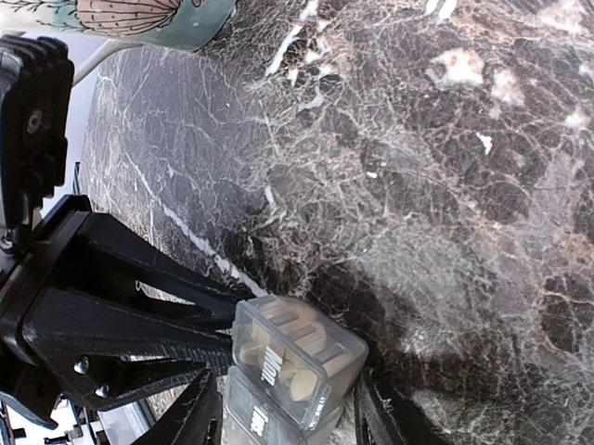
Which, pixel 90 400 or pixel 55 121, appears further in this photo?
pixel 90 400

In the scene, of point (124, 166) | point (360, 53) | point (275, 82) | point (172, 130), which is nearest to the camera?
point (360, 53)

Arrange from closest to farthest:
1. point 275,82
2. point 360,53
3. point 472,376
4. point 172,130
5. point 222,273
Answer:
point 472,376 < point 360,53 < point 275,82 < point 222,273 < point 172,130

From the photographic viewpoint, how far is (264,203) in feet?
0.419

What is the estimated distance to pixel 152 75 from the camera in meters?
0.218

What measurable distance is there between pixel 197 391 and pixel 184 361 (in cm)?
4.3

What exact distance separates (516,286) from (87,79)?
22.64 inches

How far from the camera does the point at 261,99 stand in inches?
5.03

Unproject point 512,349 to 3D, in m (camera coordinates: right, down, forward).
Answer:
(0.058, 0.033, 0.063)

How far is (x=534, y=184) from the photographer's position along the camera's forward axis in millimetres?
60

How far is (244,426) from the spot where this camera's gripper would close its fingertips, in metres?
0.032

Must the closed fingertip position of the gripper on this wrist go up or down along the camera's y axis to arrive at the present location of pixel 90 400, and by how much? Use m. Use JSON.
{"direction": "down", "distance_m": 0.022}

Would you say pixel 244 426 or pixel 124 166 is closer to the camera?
pixel 244 426

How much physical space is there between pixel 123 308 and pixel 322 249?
72 mm

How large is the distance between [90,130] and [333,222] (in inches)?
18.16

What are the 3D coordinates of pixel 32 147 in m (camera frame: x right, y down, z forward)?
(-0.076, -0.022, 0.071)

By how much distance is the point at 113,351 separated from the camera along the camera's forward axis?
0.089m

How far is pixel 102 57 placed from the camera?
0.146 m

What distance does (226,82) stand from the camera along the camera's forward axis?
5.73 inches

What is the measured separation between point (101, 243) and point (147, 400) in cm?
24.0

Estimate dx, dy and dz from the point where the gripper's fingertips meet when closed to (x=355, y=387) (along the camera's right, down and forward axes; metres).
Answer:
(0.022, 0.002, 0.001)

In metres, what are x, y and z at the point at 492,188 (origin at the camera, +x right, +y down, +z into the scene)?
(0.051, -0.009, 0.068)

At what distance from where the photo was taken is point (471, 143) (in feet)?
0.234

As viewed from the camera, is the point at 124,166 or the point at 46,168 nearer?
the point at 46,168

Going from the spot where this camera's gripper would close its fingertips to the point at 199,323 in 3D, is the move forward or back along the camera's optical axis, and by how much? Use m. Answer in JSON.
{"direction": "forward", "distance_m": 0.038}

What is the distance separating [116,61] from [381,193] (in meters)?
0.375

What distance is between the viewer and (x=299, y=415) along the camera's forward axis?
3.32 inches
